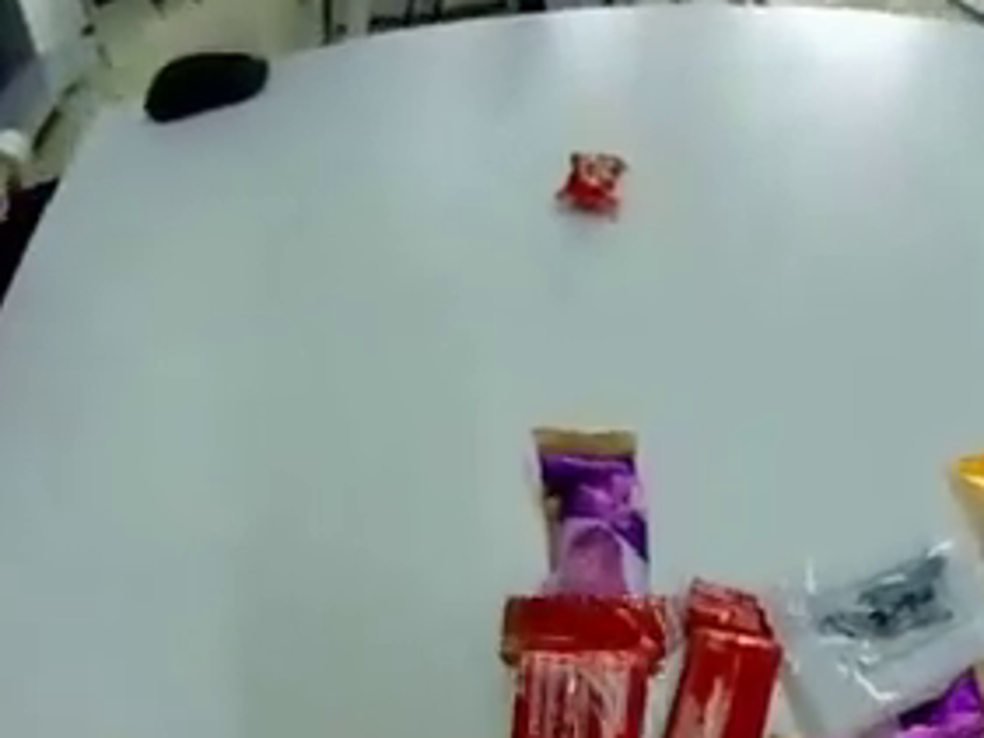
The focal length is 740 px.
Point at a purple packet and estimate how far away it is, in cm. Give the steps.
Position in the image: (590, 473)
Edges: (549, 515), (643, 508)
Apparent size = √((643 − 549)² + (515 − 508)²) = 94 px
Physical size ≈ 3.0 cm
Distance = focal length × physical size ÷ apparent size = 740 × 3.0 ÷ 94 = 23.6 cm
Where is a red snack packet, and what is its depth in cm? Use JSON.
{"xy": [719, 711], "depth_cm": 19.6}
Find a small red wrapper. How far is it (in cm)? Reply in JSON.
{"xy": [597, 176], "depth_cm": 34.7}
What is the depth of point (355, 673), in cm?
21.5
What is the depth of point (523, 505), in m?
0.251
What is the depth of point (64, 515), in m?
0.247
